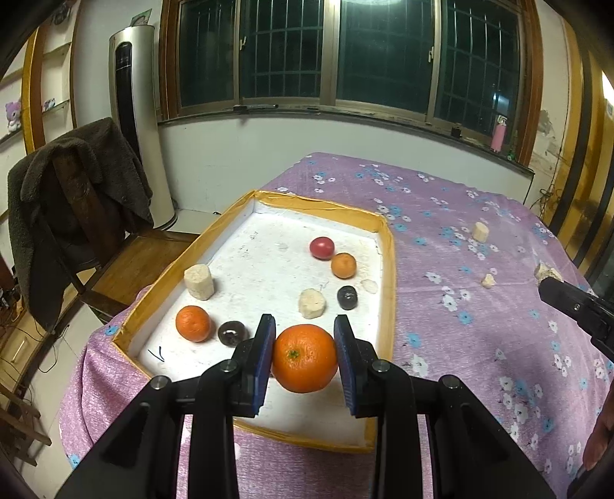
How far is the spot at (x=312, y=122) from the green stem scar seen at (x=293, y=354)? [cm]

Roughly 138.8 cm.

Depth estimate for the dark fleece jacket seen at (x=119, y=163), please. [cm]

Roughly 62.0 cm.

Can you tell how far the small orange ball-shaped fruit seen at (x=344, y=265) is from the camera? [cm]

Roughly 27.2 cm.

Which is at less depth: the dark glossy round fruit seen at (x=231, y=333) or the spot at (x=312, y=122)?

The dark glossy round fruit seen at (x=231, y=333).

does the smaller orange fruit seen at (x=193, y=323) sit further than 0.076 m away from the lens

Yes.

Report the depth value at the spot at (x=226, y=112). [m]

Roughly 1.261 m.

